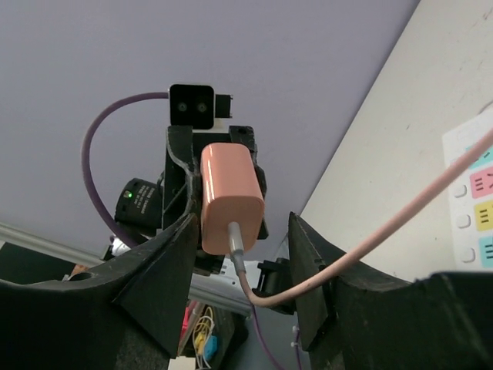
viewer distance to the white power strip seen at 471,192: 364 mm.
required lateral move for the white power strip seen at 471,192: Right.
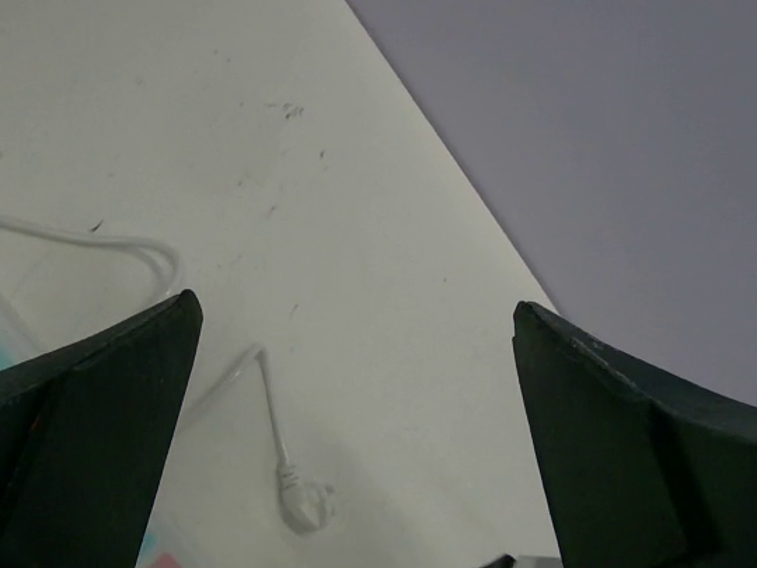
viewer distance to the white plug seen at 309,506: 422 mm.
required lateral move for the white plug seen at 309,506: Left.
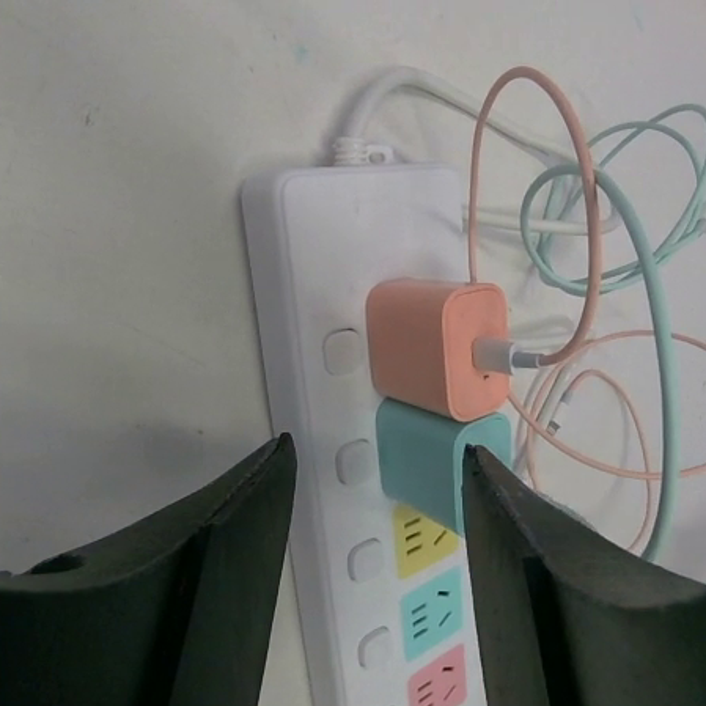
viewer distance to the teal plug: 209 mm.
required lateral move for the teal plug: Right.
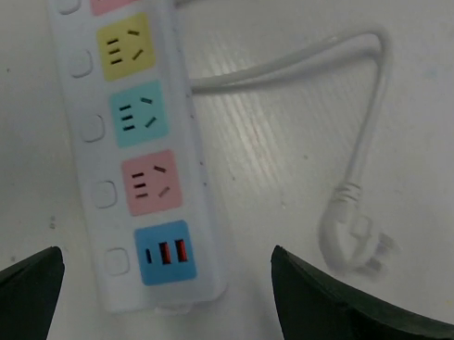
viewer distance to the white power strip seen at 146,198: 219 mm.
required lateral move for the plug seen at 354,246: Right.
